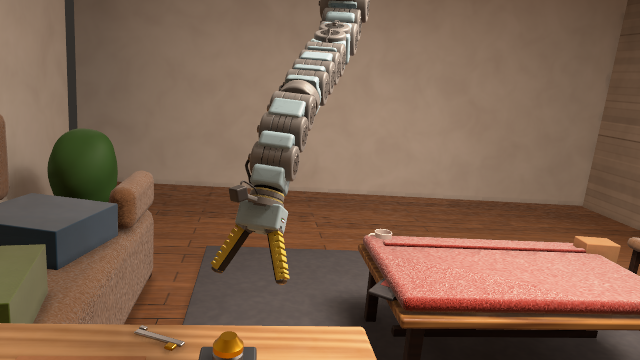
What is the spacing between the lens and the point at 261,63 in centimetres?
475.4

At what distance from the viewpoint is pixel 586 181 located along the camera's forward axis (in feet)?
18.21

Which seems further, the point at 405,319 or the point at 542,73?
the point at 542,73

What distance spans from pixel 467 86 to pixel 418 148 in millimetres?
868

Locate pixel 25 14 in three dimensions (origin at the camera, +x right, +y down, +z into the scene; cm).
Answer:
(-191.7, -107.7, 297.4)

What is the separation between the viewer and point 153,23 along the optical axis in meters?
4.54

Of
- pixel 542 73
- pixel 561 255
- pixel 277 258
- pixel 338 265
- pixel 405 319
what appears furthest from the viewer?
pixel 542 73

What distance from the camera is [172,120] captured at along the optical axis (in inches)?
187.78

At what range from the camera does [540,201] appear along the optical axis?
553.1 cm

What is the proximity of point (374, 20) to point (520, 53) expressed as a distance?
1.70 meters

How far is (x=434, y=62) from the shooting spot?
498.2 centimetres

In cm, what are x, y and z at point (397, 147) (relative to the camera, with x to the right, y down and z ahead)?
(87.3, -36.6, 514.7)

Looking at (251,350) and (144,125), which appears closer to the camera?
(251,350)

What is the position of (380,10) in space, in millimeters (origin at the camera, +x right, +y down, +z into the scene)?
(633, -1775, 4785)

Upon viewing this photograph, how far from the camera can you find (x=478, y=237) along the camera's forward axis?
4037mm

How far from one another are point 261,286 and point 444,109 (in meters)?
3.30

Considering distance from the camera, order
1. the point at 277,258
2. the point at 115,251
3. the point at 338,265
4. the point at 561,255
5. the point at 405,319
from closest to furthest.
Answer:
the point at 277,258 < the point at 405,319 < the point at 115,251 < the point at 561,255 < the point at 338,265

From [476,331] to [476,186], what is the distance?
3470 mm

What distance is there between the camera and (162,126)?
4.77 m

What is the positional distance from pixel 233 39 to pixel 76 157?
97.08 inches

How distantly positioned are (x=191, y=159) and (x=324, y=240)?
2017 mm

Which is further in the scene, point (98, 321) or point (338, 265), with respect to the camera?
point (338, 265)

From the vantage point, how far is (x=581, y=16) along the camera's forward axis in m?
5.08
